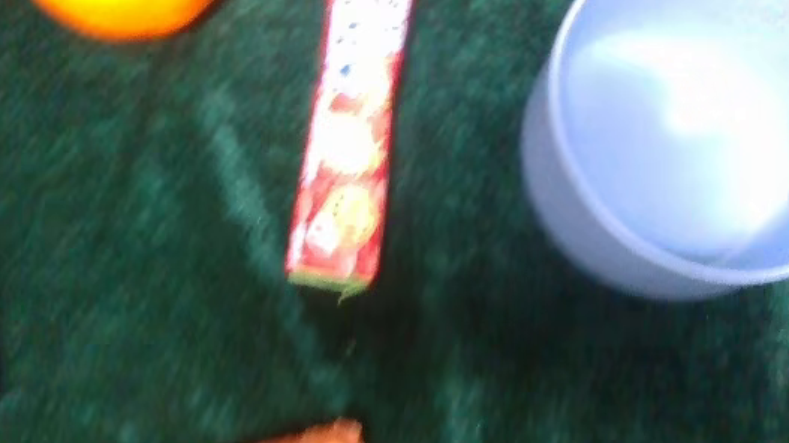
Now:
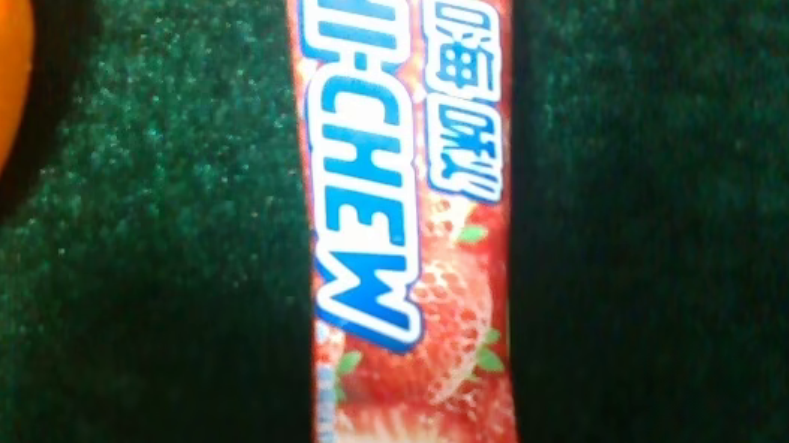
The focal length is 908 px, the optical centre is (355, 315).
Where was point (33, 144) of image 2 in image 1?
[214, 4]
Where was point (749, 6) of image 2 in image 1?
[506, 23]
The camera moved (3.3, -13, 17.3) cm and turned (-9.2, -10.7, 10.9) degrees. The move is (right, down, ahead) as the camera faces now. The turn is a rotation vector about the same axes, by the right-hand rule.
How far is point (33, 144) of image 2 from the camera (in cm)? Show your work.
In image 1: (214, 4)
Lens distortion: small
With the camera's turn undone = (214, 4) rotated by (9.2, 10.7, -10.9) degrees = (307, -143)
Disparity in y = -143 - 144 = -287 px
Pixels from centre = -143 - 315 = -458 px
Depth = (focal length · move down - pixels from centre · move ahead) / disparity = (908 · (-13) - (-458) · 17.3) / (-287) = (-11804 - (-7923.4)) / (-287) = -3880.6 / (-287) = 13.5 cm
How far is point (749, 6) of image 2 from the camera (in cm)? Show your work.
In image 1: (506, 23)
Lens distortion: small
With the camera's turn undone = (506, 23) rotated by (9.2, 10.7, -10.9) degrees = (624, -210)
Disparity in y = -210 - 6 = -216 px
Pixels from centre = -210 - 315 = -525 px
Depth = (focal length · move down - pixels from centre · move ahead) / disparity = (908 · (-13) - (-525) · 17.3) / (-216) = (-11804 - (-9082.5)) / (-216) = -2721.5 / (-216) = 12.6 cm
